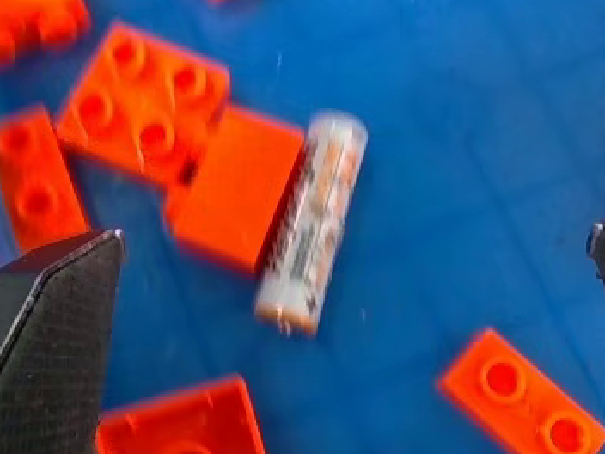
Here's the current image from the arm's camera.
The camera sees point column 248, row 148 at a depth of 15.1 centimetres.
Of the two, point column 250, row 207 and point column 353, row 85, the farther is point column 353, row 85.
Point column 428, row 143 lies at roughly 17.0 centimetres from the camera.
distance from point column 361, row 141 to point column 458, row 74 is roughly 3.5 centimetres
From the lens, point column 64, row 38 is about 16.1 centimetres away.
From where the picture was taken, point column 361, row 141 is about 16.3 centimetres away.
